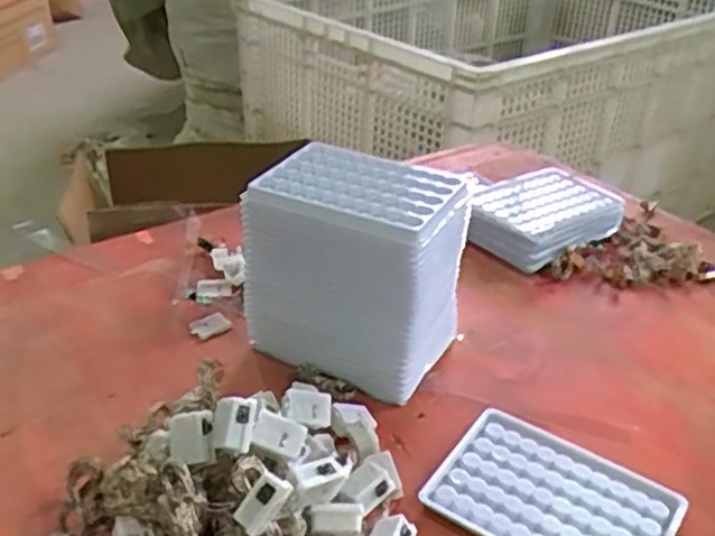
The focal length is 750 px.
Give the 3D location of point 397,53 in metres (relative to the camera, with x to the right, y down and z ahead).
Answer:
(0.067, -0.364, 1.279)

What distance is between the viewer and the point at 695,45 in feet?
4.656

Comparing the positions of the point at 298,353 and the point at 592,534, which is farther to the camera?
the point at 298,353

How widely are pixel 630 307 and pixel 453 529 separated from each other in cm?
28.5

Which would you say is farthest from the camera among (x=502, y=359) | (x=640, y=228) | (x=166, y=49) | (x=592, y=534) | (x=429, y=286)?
(x=166, y=49)

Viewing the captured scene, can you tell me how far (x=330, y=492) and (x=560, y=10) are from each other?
6.789 feet

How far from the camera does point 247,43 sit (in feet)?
5.177

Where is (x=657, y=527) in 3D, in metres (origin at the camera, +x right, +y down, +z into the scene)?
(0.169, 0.146, 0.425)

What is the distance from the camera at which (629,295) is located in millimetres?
637

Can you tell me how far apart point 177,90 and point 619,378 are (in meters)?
1.995

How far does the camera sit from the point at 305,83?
1428mm

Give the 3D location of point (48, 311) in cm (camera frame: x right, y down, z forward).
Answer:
(-23.9, 3.3, 58.5)

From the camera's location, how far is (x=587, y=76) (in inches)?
49.73

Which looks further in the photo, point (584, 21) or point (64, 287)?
point (584, 21)

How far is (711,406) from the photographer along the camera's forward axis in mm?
523

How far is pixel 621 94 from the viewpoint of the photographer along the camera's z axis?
1341 millimetres

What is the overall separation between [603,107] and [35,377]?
110.1 centimetres

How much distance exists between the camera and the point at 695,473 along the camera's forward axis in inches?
18.62

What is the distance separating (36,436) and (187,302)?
150mm

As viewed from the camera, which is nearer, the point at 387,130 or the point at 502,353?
the point at 502,353

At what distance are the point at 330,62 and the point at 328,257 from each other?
93.8 centimetres

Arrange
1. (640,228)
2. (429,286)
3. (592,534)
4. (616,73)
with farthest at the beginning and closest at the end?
(616,73), (640,228), (429,286), (592,534)

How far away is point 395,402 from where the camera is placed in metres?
0.509
